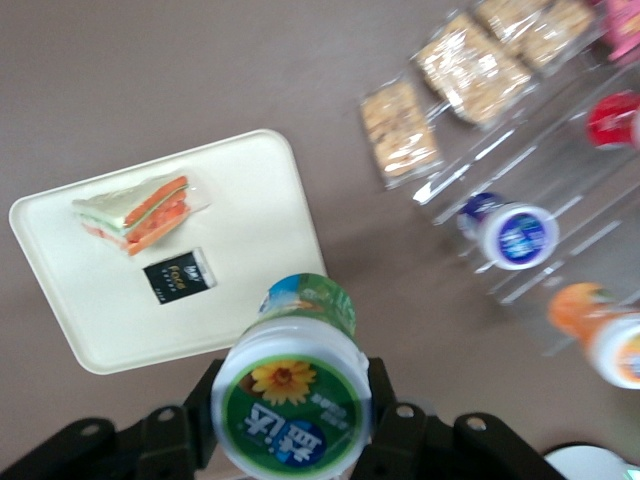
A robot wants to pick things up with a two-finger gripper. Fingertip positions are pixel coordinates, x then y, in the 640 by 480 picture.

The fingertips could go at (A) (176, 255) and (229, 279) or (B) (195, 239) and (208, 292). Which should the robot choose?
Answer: B

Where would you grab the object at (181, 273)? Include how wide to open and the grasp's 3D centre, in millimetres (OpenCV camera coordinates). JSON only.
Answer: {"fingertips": [[198, 238], [201, 297]], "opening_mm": 82, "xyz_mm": [-164, 37, 508]}

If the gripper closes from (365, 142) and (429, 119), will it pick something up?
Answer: Yes

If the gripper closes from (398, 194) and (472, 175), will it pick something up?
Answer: No

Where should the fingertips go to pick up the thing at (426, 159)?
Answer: [[361, 144], [433, 117]]

